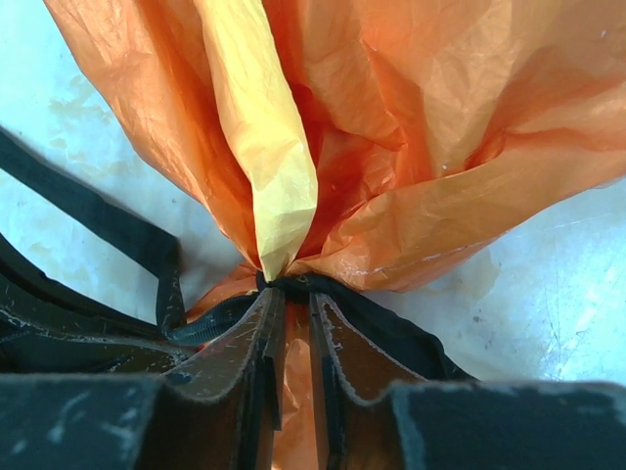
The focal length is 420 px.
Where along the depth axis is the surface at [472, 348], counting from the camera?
Its depth is about 17.2 cm.

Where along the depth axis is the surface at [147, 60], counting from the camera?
Its depth is about 13.7 cm.

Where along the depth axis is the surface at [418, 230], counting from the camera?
Its depth is about 14.1 cm.

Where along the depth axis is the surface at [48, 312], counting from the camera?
Its depth is about 16.4 cm.

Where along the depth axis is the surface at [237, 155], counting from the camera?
Its depth is about 13.4 cm.

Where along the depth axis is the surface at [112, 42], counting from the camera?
Its depth is about 13.8 cm.

